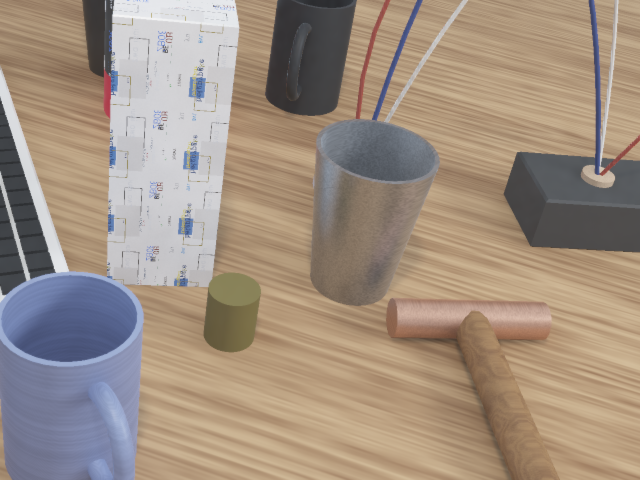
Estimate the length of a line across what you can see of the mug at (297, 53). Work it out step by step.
True span ≈ 6.9 cm
Opposite edges: (271, 50), (345, 59)
Span in pixels = √((345 − 271)² + (59 − 50)²) = 75 px
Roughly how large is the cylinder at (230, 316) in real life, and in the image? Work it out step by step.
True span ≈ 5.0 cm
Opposite edges: (227, 351), (236, 273)
Span in pixels = √((236 − 227)² + (351 − 273)²) = 79 px
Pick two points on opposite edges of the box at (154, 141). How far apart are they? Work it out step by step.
True span ≈ 7.0 cm
Opposite edges: (110, 141), (226, 143)
Span in pixels = √((226 − 110)² + (143 − 141)²) = 116 px
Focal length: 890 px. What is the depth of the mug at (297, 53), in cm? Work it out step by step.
Distance from the camera = focal length × true span ÷ span in pixels = 890 × 6.9 ÷ 75 = 81.9 cm
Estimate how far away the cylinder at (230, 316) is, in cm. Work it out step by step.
Distance from the camera = focal length × true span ÷ span in pixels = 890 × 5.0 ÷ 79 = 56.3 cm
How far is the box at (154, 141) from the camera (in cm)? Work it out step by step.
Distance from the camera = focal length × true span ÷ span in pixels = 890 × 7.0 ÷ 116 = 53.7 cm
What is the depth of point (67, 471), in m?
0.446
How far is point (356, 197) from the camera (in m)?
0.564
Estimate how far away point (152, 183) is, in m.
0.562
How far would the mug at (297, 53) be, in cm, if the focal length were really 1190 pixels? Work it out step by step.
Distance from the camera = focal length × true span ÷ span in pixels = 1190 × 6.9 ÷ 75 = 109.5 cm
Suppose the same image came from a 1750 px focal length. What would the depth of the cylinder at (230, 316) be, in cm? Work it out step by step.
Distance from the camera = focal length × true span ÷ span in pixels = 1750 × 5.0 ÷ 79 = 110.8 cm
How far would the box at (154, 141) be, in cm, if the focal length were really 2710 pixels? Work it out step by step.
Distance from the camera = focal length × true span ÷ span in pixels = 2710 × 7.0 ÷ 116 = 163.5 cm
